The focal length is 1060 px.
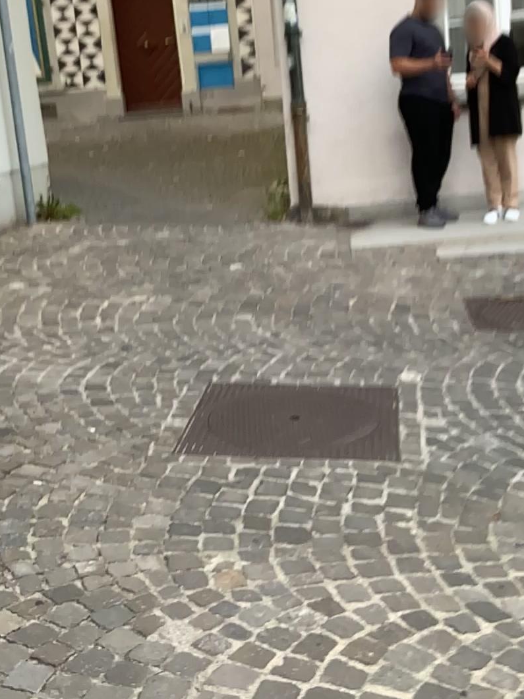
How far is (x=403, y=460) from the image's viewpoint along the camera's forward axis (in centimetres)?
376

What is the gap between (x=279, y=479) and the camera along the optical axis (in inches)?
142

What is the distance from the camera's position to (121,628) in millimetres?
2731

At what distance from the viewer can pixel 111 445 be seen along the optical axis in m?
3.92

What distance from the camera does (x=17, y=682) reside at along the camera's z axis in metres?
2.50

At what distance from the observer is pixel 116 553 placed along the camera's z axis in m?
3.12

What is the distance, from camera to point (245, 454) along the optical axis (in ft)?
12.5

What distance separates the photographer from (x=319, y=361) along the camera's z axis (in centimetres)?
478
